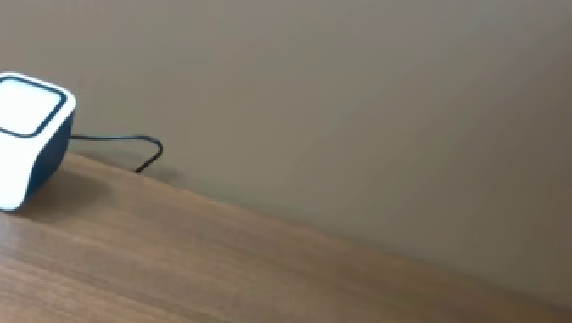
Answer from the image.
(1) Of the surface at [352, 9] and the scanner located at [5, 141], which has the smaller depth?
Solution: scanner located at [5, 141]
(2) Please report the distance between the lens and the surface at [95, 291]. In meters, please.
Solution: 0.401
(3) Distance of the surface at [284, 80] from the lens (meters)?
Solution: 0.605
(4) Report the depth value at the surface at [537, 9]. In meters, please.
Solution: 0.585
